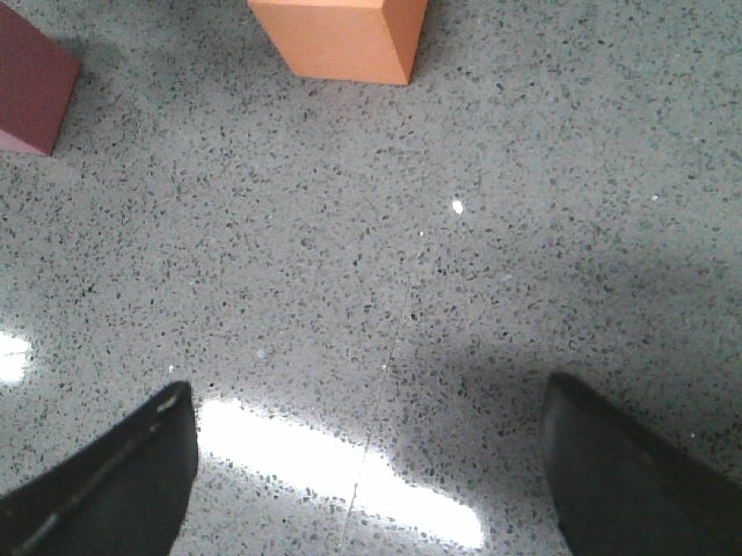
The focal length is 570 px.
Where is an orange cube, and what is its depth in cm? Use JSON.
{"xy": [328, 39], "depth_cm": 26.4}
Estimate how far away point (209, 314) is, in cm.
28.5
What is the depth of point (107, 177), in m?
0.32
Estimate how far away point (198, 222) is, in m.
0.30
